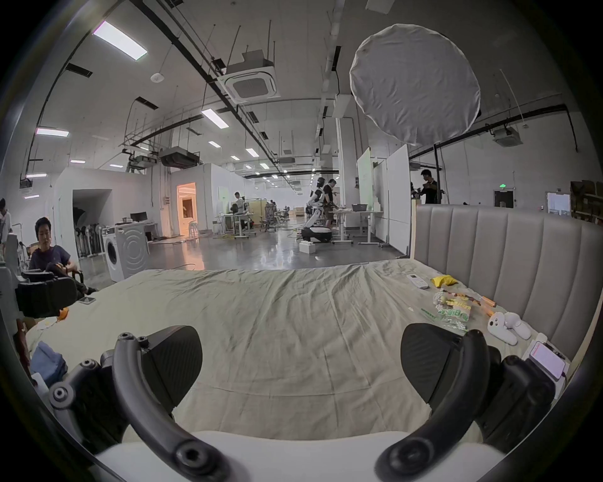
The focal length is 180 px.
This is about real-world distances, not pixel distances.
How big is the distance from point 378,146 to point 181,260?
738.8 cm

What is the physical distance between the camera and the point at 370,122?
5.631 meters

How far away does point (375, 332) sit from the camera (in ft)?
1.417

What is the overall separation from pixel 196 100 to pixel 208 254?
4.566 m

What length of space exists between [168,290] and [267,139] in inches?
327.30

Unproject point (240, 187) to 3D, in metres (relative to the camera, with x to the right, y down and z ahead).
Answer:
(-2.735, -2.417, 7.466)

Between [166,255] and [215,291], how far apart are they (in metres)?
4.187

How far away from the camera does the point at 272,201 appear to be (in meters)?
6.950

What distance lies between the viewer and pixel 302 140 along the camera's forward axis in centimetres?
737.4

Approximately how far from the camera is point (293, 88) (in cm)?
444.7

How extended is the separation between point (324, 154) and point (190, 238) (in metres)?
6.391

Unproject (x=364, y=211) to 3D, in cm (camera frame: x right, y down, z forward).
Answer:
(136.9, -64.0, 369.1)

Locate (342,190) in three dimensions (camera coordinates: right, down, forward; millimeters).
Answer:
(1389, -1701, 5792)

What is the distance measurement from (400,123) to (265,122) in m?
7.157

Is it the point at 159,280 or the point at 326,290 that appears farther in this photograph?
the point at 159,280

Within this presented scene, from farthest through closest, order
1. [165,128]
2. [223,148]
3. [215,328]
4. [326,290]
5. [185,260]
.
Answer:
[223,148]
[165,128]
[185,260]
[326,290]
[215,328]

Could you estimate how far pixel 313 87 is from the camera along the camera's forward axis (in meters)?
4.354

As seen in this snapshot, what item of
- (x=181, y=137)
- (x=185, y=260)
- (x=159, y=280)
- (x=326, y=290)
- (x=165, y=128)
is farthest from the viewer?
(x=181, y=137)

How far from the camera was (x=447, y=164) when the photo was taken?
5633mm

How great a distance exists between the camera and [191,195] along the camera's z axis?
6.613m

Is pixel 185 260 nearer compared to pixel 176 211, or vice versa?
pixel 185 260

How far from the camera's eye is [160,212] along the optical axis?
572.7 cm

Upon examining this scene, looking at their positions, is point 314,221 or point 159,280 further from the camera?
point 314,221
